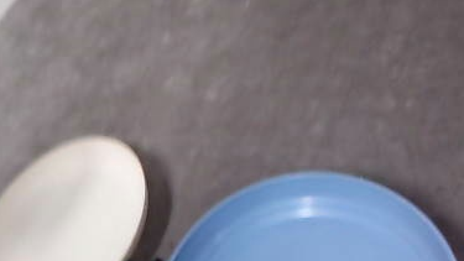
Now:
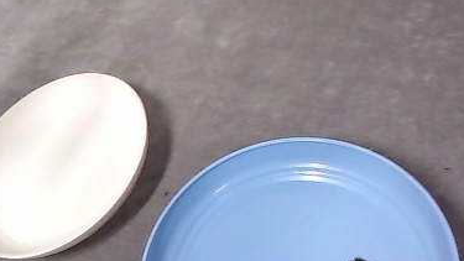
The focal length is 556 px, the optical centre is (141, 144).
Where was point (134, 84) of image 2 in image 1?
[132, 144]
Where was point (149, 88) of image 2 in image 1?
[145, 146]
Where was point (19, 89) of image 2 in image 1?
[22, 163]
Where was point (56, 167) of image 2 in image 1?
[62, 233]
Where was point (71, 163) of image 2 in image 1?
[76, 228]
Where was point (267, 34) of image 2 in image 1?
[252, 82]
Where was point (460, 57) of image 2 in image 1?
[437, 81]
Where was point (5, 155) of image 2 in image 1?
[12, 227]
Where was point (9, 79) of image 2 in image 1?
[12, 155]
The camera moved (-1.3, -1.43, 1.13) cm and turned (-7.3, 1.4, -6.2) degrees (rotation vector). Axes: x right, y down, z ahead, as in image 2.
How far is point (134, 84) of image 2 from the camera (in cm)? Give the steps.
Same point in image 1: (132, 144)
Lens distortion: small
Corrected for the turn = (132, 144) rotated by (7.3, -1.4, 6.2) degrees = (122, 71)
Parallax in y = 71 - 84 = -13 px
Pixels from centre = 71 - 144 = -73 px
Depth = (focal length × move down - pixels from centre × move ahead) / parallax = (556 × (-1.43) - (-73) × 1.13) / (-13) = (-795.08 - (-82.49)) / (-13) = -712.59 / (-13) = 54.8 cm
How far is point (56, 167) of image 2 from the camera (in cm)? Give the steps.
Same point in image 1: (62, 233)
Lens distortion: small
Corrected for the turn = (62, 233) rotated by (7.3, -1.4, 6.2) degrees = (44, 152)
Parallax in y = 152 - 167 = -15 px
Pixels from centre = 152 - 144 = 8 px
Depth = (focal length × move down - pixels from centre × move ahead) / parallax = (556 × (-1.43) - 8 × 1.13) / (-15) = (-795.08 - 9.04) / (-15) = -804.12 / (-15) = 53.6 cm
